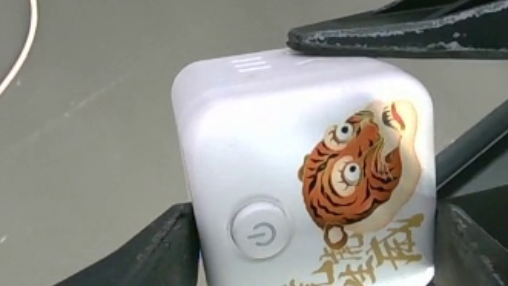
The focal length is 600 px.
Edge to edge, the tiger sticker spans 27 mm.
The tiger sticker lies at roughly 132 mm from the camera.
